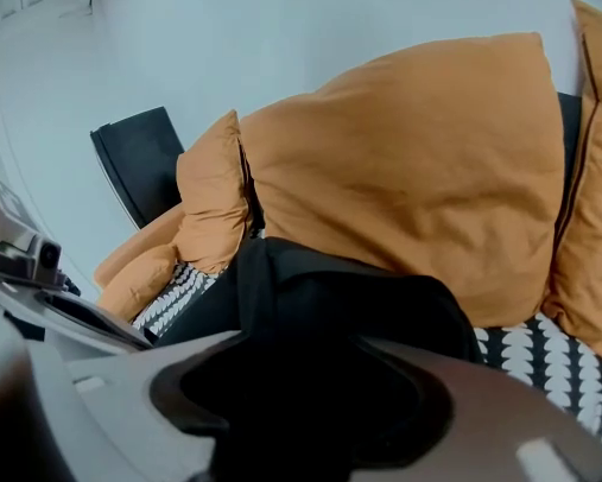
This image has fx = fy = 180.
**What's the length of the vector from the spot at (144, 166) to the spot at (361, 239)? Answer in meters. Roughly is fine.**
0.99 meters.

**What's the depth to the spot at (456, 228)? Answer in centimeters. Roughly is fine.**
15 centimeters.

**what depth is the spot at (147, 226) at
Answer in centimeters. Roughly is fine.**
60 centimeters.

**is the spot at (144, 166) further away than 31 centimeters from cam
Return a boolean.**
True

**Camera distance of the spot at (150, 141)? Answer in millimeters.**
653 millimeters.

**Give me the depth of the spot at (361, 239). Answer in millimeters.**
211 millimeters.

